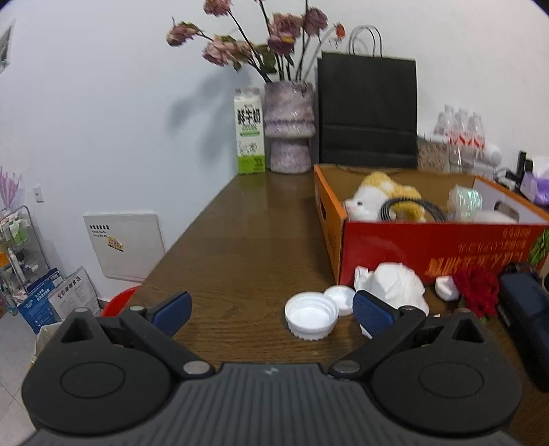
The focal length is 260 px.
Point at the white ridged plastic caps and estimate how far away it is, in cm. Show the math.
Position in the image: (310, 317)
Edge pixels: (284, 316), (338, 316)
Size in pixels = 338 − 284 = 54 px
Real size ≈ 4.1 cm
Distance = focal length × real size / size in pixels = 260 × 4.1 / 54 = 19.7 cm
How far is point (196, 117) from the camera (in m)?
0.718
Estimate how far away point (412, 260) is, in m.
0.205
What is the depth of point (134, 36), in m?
0.598
